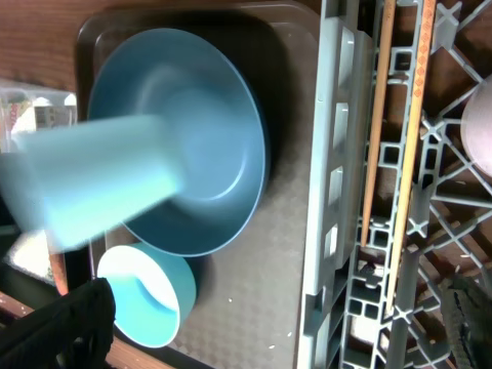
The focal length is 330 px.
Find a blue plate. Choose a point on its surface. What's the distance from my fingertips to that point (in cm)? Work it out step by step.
Where the fingertips would meet: at (269, 305), depth ≈ 9.5 cm
Blue plate: at (167, 77), depth ≈ 32.6 cm
Ahead = object depth − fingertip depth = 32.6 − 9.5 = 23.1 cm
Right of the fingertips ≈ -10.1 cm
Down from the fingertips ≈ -13.9 cm
Total distance = √(ahead² + right² + down²) = √(23.1² + (-10.1)² + (-13.9)²) = 28.8 cm
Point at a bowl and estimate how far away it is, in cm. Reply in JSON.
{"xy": [149, 288], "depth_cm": 41.8}
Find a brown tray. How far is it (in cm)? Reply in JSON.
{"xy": [238, 333], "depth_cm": 37.2}
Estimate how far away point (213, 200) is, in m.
0.343
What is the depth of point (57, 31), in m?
0.396
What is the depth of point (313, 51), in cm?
27.2
